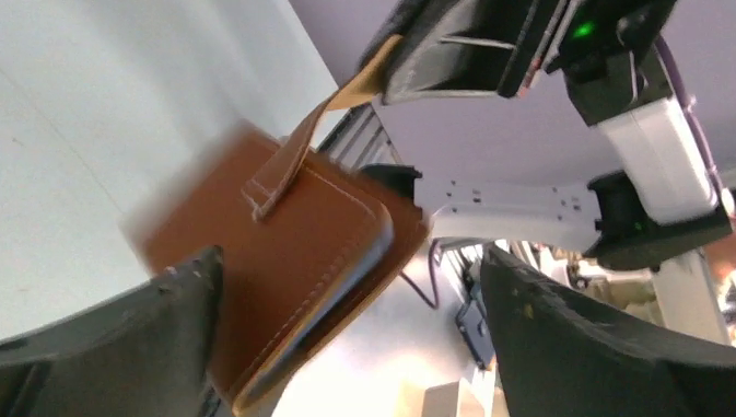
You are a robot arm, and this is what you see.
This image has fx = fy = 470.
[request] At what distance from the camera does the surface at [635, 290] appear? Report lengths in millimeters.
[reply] 1330mm
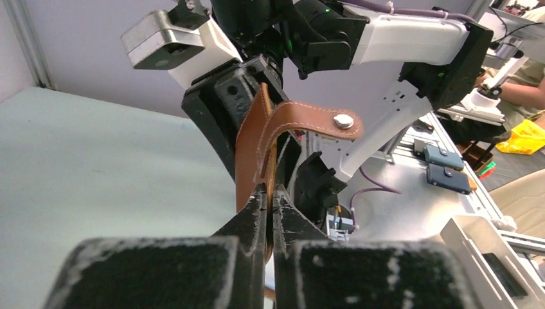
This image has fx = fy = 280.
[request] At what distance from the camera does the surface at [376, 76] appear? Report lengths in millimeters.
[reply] 720mm
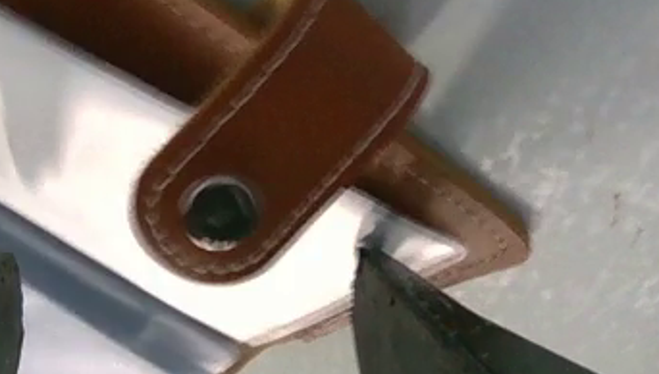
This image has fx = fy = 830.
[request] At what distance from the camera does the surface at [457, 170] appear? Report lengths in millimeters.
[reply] 132mm
